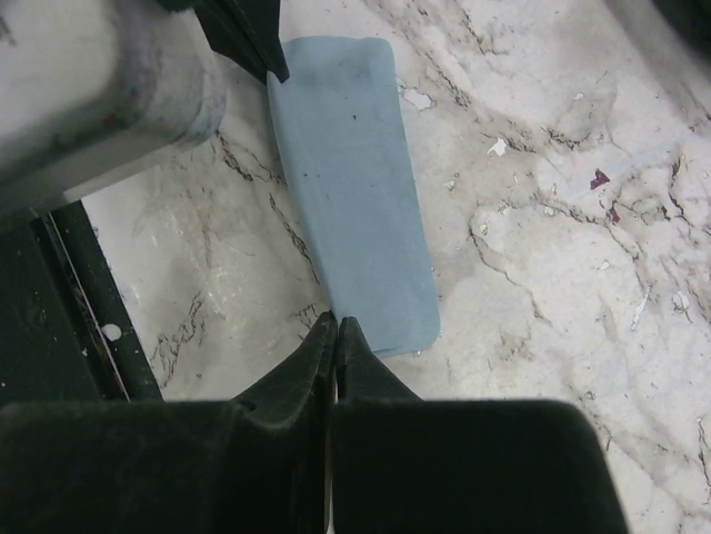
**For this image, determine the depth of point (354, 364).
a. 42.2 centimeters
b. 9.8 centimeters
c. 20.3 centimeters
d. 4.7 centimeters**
b. 9.8 centimeters

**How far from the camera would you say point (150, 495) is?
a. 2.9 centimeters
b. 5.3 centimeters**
a. 2.9 centimeters

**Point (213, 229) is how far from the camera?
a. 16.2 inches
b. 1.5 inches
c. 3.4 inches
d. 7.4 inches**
d. 7.4 inches

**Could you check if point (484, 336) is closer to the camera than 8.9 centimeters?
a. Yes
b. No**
b. No

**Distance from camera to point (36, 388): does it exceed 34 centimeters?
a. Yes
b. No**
b. No

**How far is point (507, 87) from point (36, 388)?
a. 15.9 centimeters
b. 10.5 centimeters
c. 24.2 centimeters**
c. 24.2 centimeters

